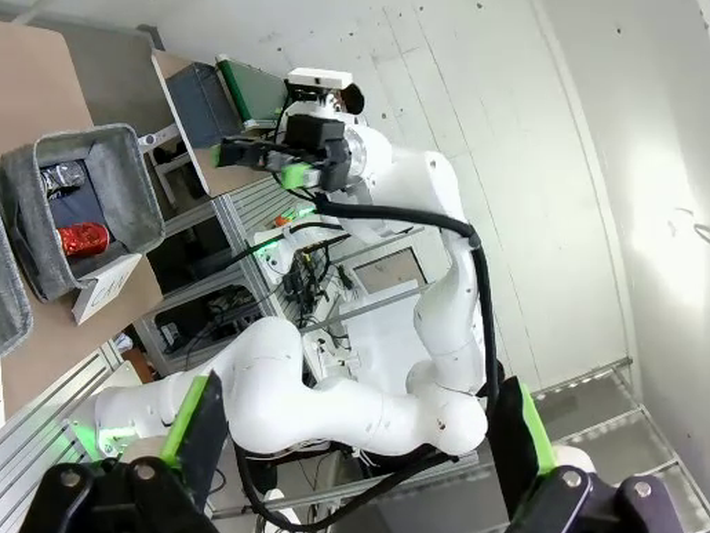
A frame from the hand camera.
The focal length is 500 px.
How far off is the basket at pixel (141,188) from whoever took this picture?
It's roughly 824 mm from the lens.

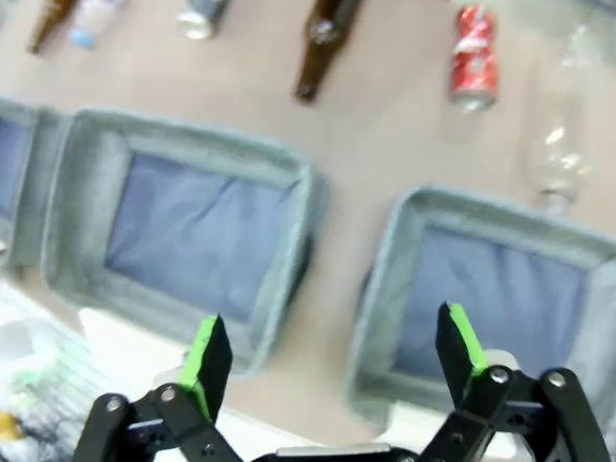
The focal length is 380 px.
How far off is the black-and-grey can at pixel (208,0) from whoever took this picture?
It's roughly 426 mm from the lens.

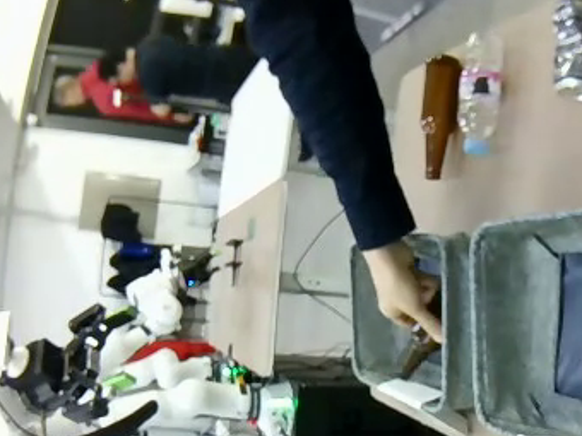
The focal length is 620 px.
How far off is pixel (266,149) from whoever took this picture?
It's roughly 2183 mm from the lens.

